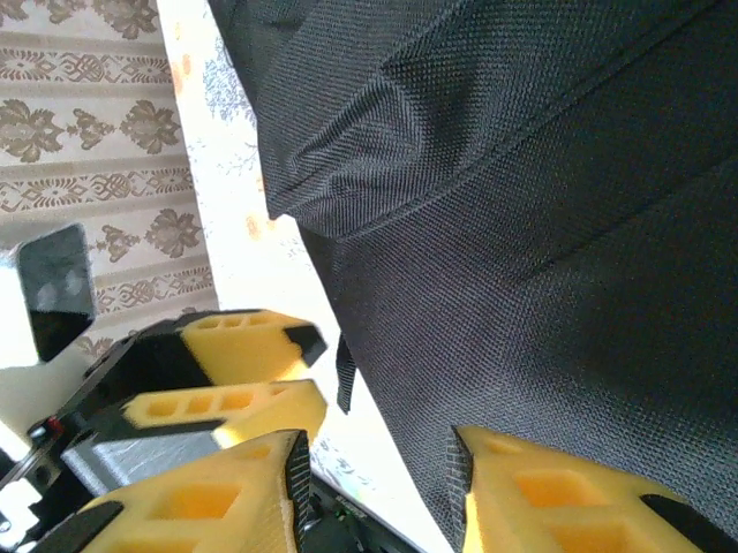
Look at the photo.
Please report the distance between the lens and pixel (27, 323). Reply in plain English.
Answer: It's about 0.142 m away.
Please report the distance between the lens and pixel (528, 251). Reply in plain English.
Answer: It's about 0.110 m away.
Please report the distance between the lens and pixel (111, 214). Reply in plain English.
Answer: It's about 0.570 m away.
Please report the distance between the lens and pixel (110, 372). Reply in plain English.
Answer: It's about 0.176 m away.
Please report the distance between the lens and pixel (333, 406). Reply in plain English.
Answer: It's about 0.431 m away.
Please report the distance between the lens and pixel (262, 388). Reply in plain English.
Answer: It's about 0.152 m away.
